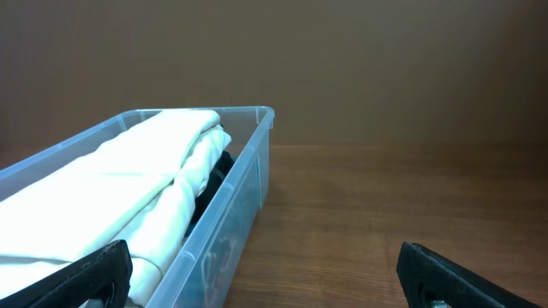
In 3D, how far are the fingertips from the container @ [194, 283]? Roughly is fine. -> 11cm
